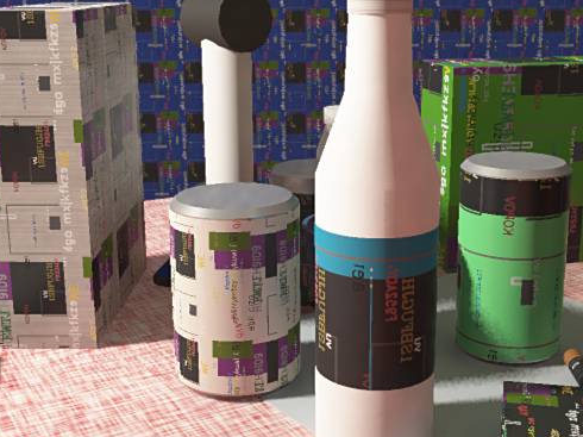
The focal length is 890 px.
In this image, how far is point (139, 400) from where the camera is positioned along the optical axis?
1.665 feet

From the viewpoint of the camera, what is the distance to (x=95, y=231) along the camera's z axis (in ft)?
1.884

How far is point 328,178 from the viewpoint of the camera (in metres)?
0.410

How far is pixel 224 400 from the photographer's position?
506mm

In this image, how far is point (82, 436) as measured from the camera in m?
0.469

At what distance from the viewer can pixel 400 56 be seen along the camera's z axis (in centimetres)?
40.0

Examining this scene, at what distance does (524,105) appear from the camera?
0.693 metres

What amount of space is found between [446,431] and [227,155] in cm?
43.2

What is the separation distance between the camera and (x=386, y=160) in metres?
0.399

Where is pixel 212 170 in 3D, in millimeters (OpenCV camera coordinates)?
(-75, -45, 848)

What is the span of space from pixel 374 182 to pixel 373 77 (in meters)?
0.047

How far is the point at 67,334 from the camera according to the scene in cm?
57.7

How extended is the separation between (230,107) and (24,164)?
30.5 centimetres

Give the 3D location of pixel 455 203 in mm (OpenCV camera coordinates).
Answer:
(129, -12, 702)

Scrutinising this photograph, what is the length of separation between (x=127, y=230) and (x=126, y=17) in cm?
15.7

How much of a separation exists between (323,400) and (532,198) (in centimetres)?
17.3

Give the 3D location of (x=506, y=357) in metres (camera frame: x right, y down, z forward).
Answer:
(0.130, 0.084, 0.537)
